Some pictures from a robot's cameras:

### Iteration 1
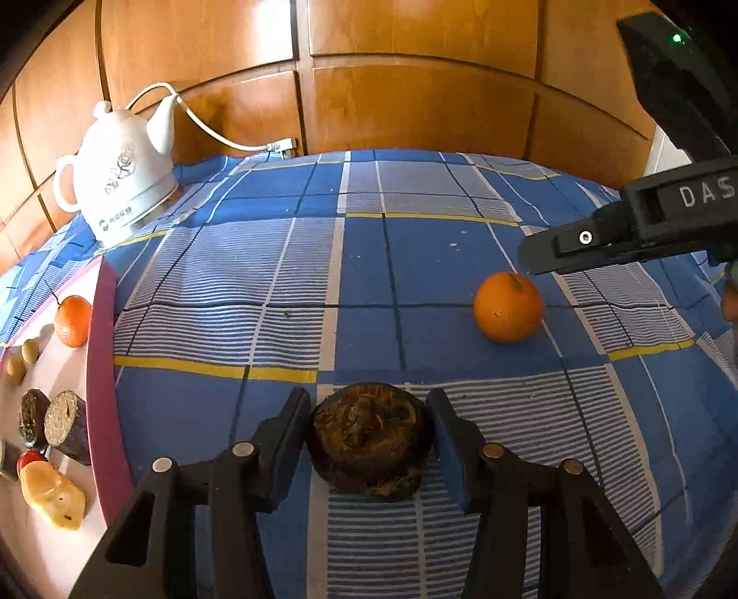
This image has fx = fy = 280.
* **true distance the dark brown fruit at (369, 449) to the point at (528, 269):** 0.103 metres
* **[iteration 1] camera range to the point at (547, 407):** 0.117 metres
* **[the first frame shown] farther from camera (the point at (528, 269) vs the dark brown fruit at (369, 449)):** the point at (528, 269)

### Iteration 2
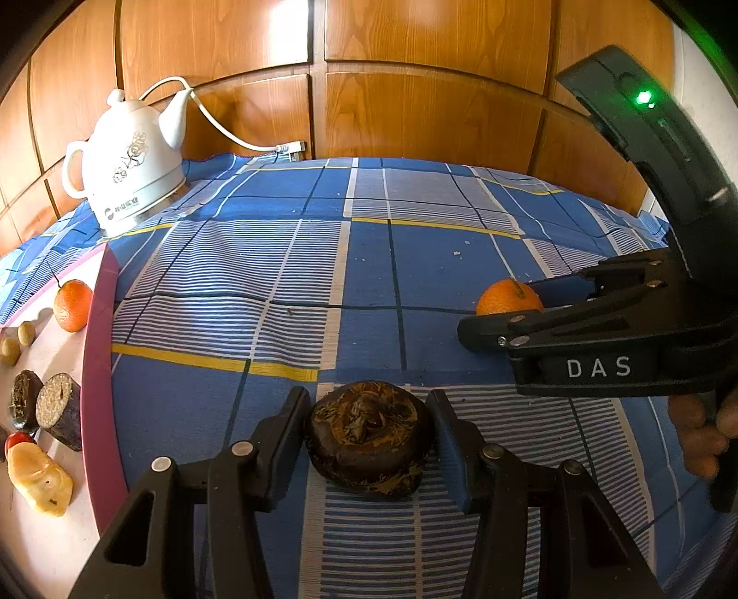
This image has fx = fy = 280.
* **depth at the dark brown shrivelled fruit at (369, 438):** 0.088 metres

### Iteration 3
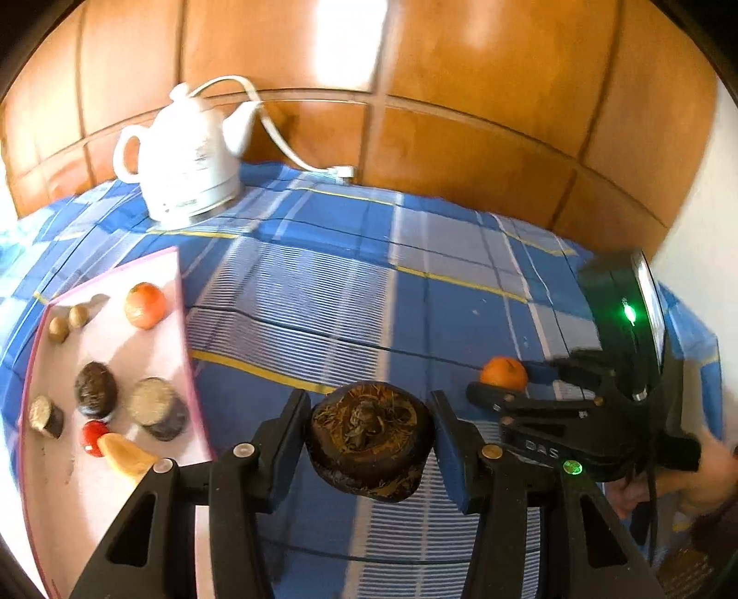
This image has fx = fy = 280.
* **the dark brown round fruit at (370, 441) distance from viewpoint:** 0.088 metres
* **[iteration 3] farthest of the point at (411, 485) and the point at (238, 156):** the point at (238, 156)
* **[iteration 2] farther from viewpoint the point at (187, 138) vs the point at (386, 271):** the point at (187, 138)
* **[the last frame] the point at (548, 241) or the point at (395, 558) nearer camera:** the point at (395, 558)
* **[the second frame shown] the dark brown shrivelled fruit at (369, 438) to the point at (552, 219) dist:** 0.348 metres
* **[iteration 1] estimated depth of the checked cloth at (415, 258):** 0.196 metres
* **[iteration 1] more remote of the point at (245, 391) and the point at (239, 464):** the point at (245, 391)
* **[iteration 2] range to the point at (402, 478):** 0.084 metres
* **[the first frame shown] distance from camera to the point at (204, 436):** 0.107 metres
